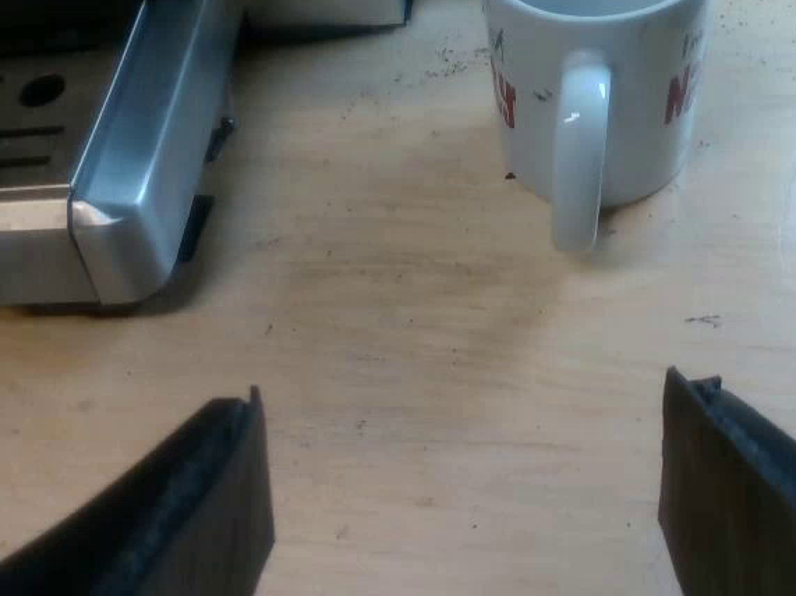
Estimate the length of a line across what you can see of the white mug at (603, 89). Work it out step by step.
Actual size ~ 7.4 cm
Edges: (494, 89), (693, 89)
Size in the image = 693 - 494 = 199 px
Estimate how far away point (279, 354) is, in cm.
32.6
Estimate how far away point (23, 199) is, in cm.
30.7
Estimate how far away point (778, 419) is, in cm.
28.7
